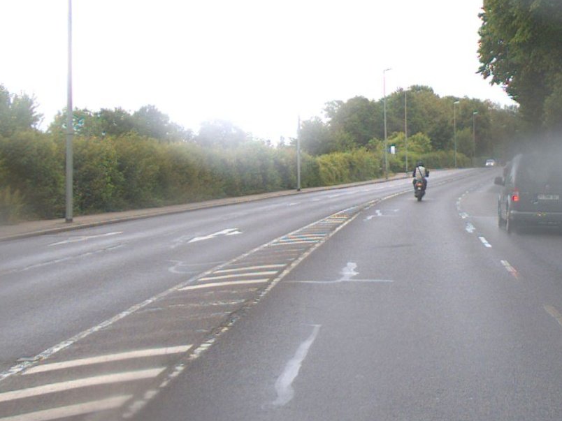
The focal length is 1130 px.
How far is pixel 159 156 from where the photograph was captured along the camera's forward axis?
150ft

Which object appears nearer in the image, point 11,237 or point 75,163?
point 11,237

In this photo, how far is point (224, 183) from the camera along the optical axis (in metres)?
56.3

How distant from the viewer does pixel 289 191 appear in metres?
68.7

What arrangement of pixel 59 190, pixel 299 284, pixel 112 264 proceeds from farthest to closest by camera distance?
pixel 59 190 → pixel 112 264 → pixel 299 284

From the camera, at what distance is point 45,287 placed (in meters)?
15.6

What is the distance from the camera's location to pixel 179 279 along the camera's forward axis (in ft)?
51.5

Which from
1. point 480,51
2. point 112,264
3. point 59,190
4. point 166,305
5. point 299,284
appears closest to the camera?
point 166,305

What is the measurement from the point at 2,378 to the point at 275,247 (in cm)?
1290

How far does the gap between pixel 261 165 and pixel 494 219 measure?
40420 mm

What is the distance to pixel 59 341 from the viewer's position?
10155 millimetres

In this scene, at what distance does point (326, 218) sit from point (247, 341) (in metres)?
21.9

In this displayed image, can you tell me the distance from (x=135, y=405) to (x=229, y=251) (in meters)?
13.3

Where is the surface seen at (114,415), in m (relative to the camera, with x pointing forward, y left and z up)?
(7.07, 0.99, -1.18)

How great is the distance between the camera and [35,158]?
3428 centimetres

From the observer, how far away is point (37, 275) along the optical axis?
17.2 meters

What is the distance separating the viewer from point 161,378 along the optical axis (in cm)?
829

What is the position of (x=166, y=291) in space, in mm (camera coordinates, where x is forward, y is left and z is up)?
(14003, 1375, -928)

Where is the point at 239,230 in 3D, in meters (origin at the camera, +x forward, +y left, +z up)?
(27.99, 0.99, -0.45)

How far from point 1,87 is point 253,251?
29035mm

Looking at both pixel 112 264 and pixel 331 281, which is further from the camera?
pixel 112 264

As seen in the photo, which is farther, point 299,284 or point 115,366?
point 299,284

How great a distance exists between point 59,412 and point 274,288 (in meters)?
7.14
